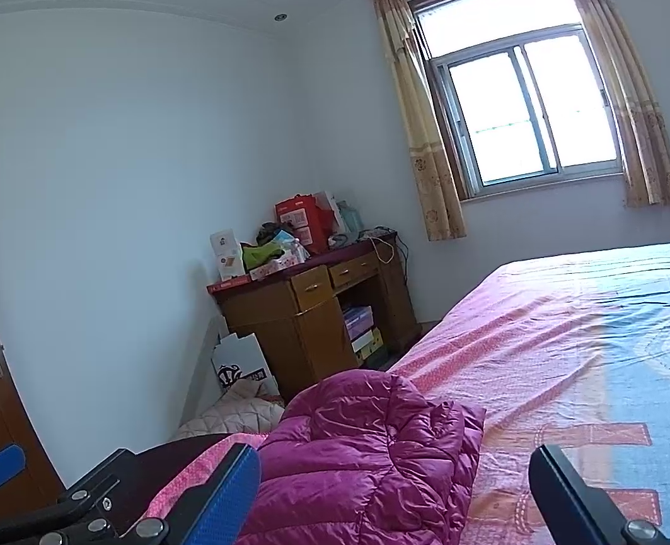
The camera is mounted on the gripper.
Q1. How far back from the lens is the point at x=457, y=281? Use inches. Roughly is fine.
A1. 90

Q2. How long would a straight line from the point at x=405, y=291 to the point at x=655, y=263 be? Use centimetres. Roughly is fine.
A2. 170

